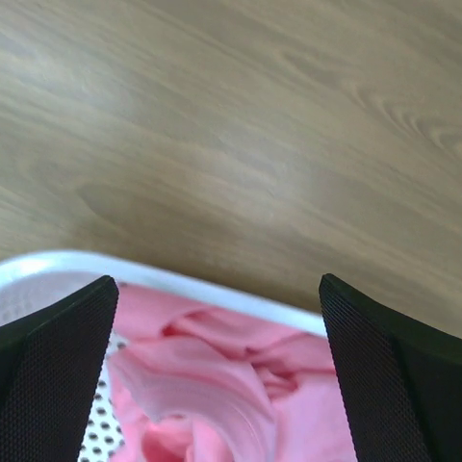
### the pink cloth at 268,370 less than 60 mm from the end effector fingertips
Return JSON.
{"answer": false}

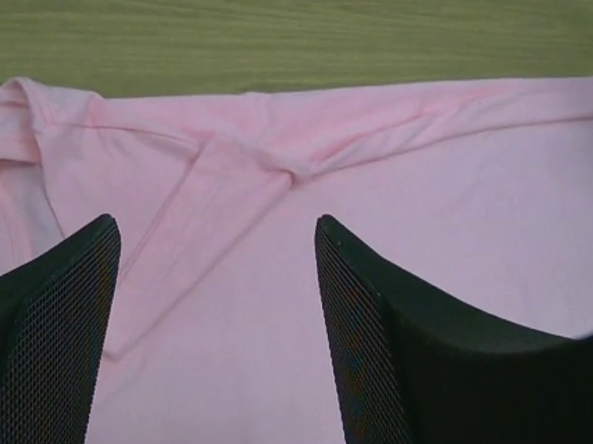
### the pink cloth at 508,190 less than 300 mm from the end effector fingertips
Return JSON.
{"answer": false}

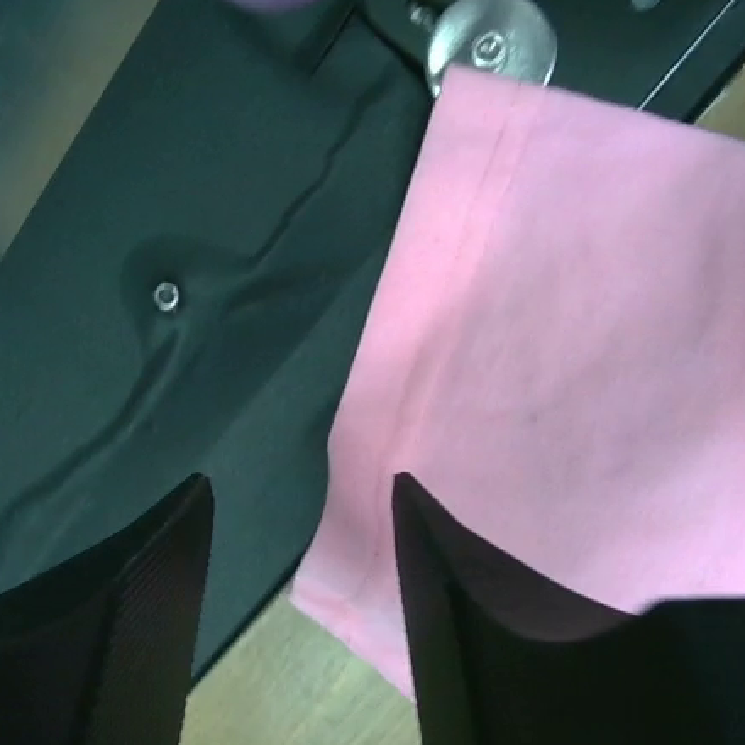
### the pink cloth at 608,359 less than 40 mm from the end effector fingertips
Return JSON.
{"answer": false}

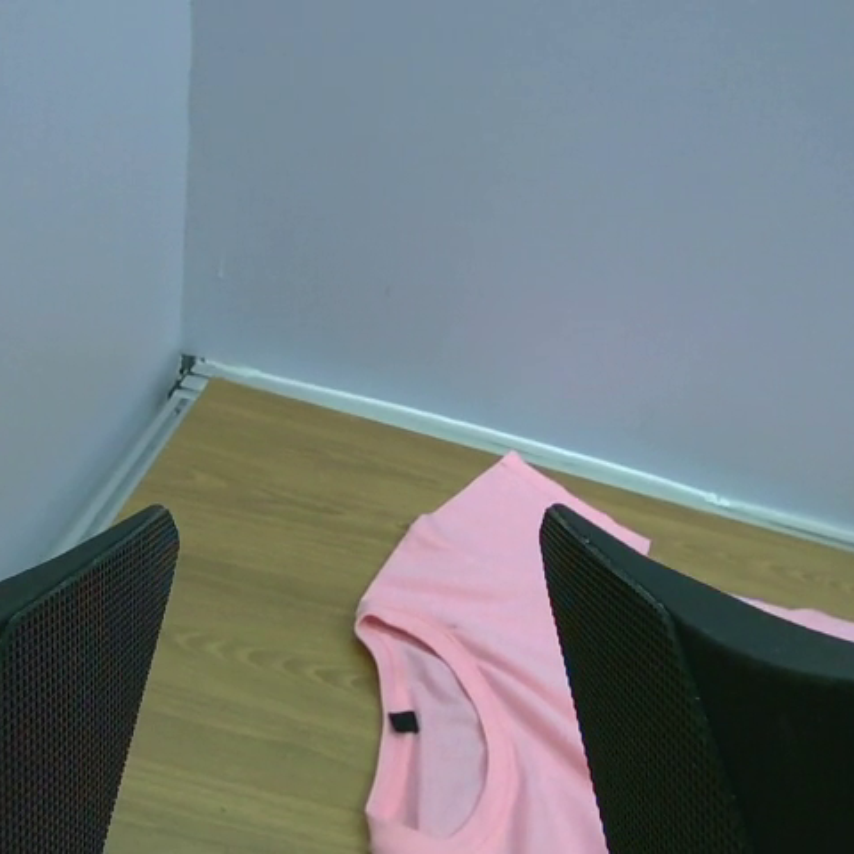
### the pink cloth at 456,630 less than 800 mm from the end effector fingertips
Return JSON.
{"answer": true}

